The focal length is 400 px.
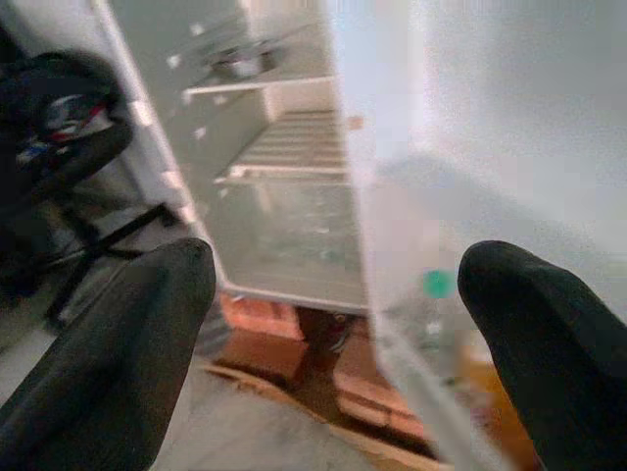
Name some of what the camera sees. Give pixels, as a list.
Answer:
- green cap [435, 295]
- wire shelves [293, 147]

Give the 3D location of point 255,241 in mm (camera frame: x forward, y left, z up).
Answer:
(935, 144, -14)

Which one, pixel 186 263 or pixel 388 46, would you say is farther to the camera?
pixel 388 46

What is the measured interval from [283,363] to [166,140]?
560 millimetres

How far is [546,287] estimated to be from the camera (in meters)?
0.07

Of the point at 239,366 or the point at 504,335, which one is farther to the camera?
the point at 239,366

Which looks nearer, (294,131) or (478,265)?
(478,265)

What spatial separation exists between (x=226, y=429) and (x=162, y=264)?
0.95m

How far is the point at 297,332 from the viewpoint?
0.94 m

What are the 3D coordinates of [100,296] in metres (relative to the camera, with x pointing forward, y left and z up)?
(0.069, 0.038, -0.011)

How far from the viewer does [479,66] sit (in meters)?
0.34

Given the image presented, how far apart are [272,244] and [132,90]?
1.436 feet

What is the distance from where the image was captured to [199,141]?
0.73 m

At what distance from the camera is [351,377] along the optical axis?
749mm

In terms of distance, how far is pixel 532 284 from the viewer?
0.239 ft

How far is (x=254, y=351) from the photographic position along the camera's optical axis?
96.9 cm

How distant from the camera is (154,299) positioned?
69mm

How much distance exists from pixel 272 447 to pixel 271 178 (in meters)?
0.58
